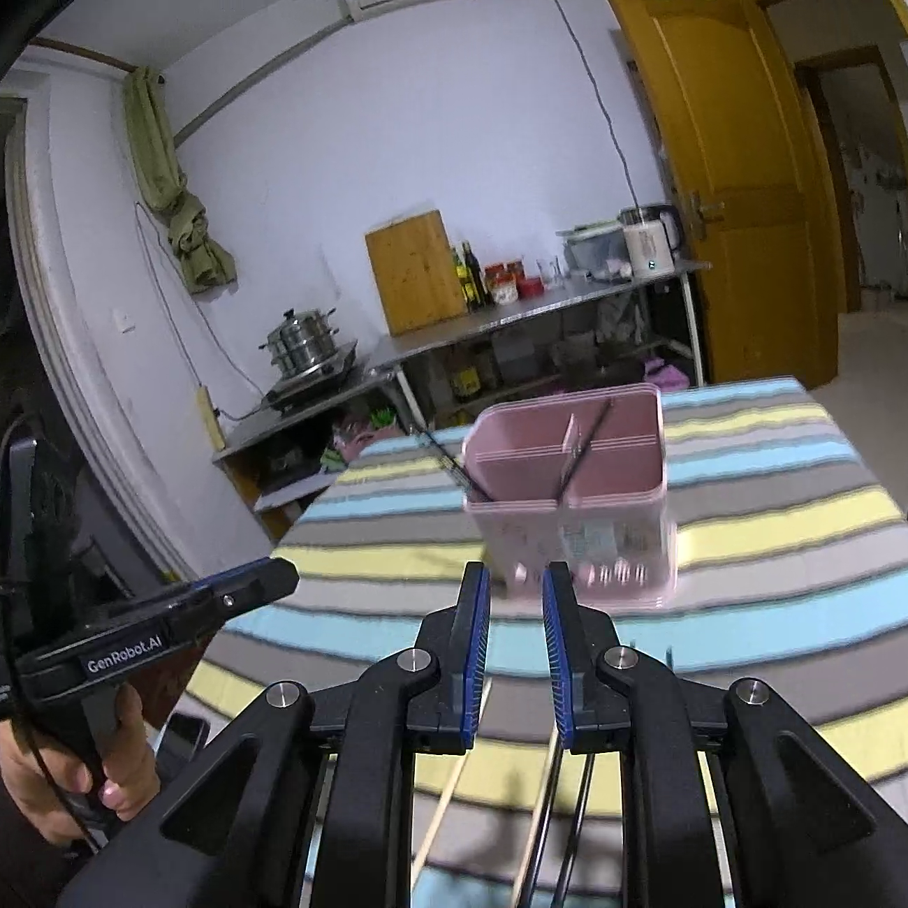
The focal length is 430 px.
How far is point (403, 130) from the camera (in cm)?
127.0
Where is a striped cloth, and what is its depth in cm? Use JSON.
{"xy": [808, 587], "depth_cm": 26.3}
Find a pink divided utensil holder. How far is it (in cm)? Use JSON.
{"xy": [614, 534], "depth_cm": 28.8}
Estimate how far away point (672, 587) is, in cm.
31.9
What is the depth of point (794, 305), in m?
1.497
